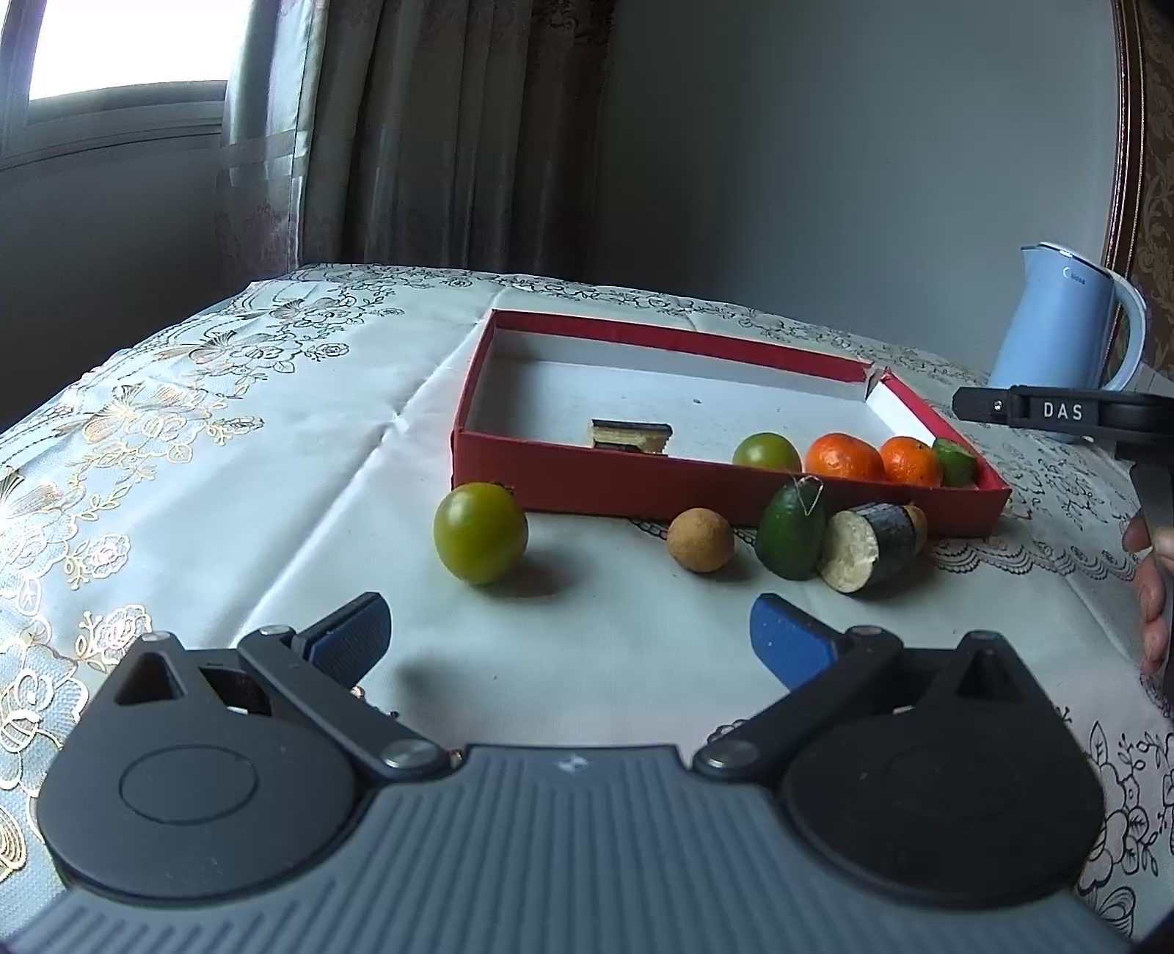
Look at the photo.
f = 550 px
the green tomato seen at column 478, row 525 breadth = 32 millimetres
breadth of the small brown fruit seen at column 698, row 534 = 26 millimetres
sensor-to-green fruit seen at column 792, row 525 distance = 206 millimetres
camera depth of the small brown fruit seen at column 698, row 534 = 201 millimetres
